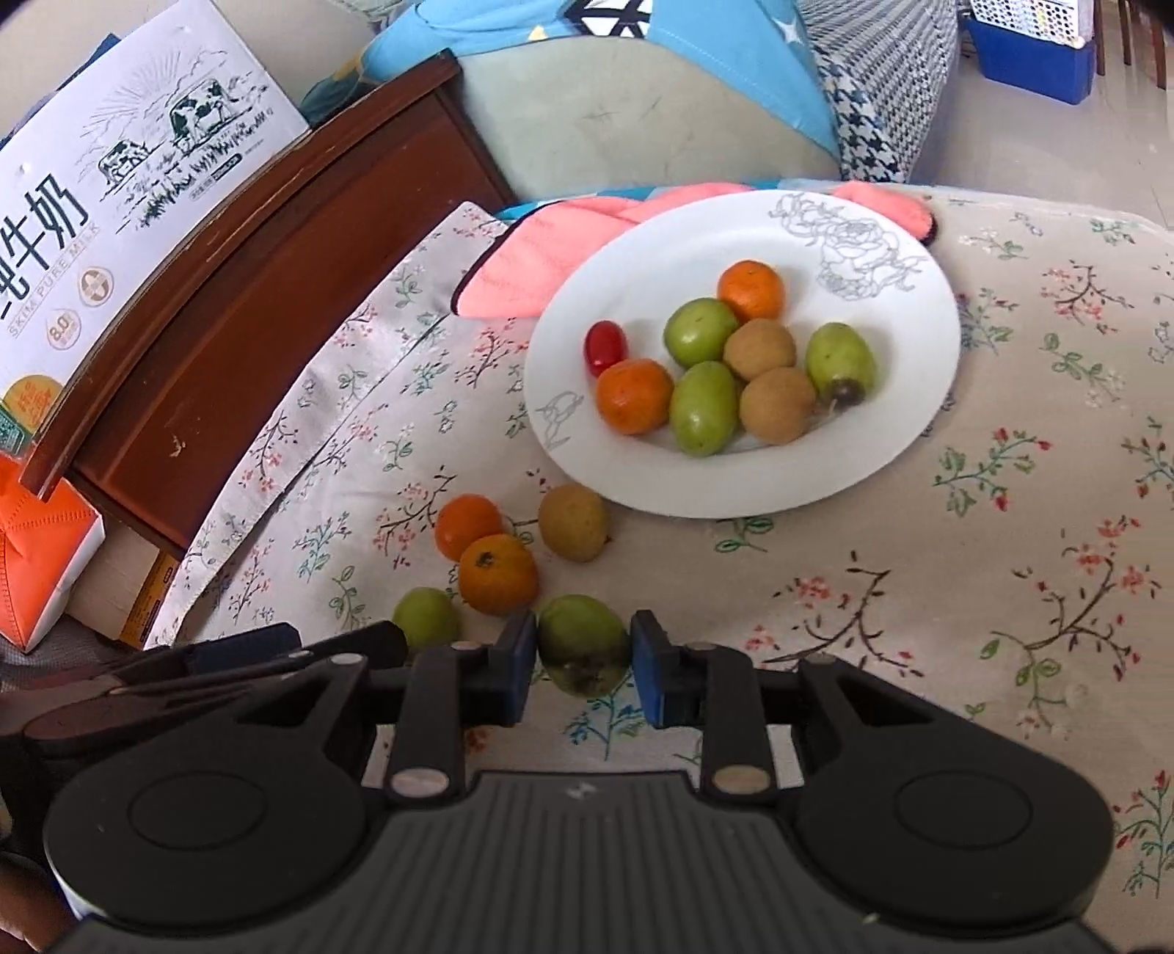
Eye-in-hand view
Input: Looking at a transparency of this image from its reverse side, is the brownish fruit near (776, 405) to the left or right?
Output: left
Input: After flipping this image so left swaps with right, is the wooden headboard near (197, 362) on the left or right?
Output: right
